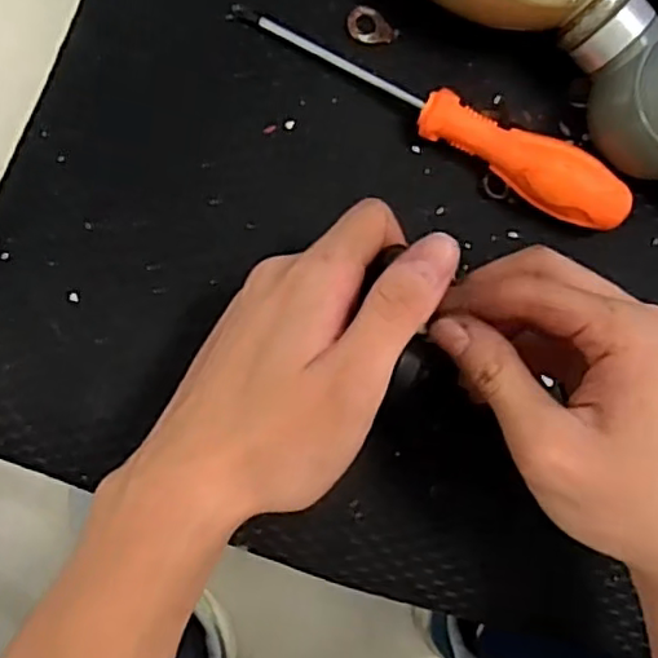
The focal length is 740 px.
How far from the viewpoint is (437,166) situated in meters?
0.351

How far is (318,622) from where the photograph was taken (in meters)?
0.822

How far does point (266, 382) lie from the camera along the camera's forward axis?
24.2cm

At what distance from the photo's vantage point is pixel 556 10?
1.040ft

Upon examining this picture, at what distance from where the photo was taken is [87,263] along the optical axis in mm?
329

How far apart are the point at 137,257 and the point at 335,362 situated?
0.133 m

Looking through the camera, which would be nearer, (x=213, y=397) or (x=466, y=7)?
(x=213, y=397)

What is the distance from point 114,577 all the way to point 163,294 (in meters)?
0.135

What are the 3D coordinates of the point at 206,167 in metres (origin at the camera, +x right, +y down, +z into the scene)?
(-0.055, -0.073, 0.336)

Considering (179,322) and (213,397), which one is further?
(179,322)

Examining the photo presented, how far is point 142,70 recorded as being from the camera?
13.24 inches

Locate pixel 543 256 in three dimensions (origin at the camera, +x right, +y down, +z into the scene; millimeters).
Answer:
(82, -28, 279)

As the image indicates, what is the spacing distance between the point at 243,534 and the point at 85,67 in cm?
22.4

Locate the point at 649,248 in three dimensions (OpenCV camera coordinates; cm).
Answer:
(16.0, -4.0, 35.9)

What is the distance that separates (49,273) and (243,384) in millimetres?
130

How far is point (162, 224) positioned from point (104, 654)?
0.583 feet

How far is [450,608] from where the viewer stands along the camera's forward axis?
13.50 inches

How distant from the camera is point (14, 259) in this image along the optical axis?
1.081ft

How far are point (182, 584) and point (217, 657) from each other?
504 millimetres

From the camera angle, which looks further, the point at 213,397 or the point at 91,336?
the point at 91,336

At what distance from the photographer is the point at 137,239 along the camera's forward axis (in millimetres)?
329
